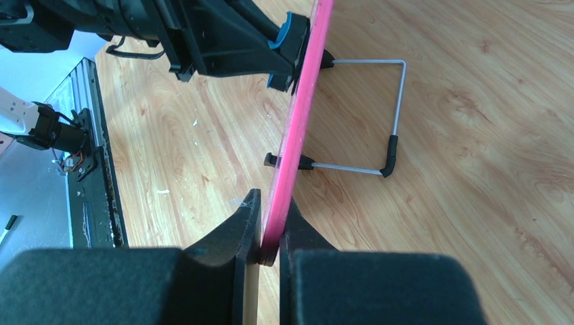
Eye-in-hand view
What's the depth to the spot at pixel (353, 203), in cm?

Estimated at 35 cm.

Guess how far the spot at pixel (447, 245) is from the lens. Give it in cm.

Close to 29 cm.

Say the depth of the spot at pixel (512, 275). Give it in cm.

Looks like 26 cm.

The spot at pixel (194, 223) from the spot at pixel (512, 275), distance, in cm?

My estimate is 41 cm.

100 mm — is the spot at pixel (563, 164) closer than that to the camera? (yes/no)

no

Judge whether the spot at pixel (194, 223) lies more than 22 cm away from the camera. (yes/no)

yes

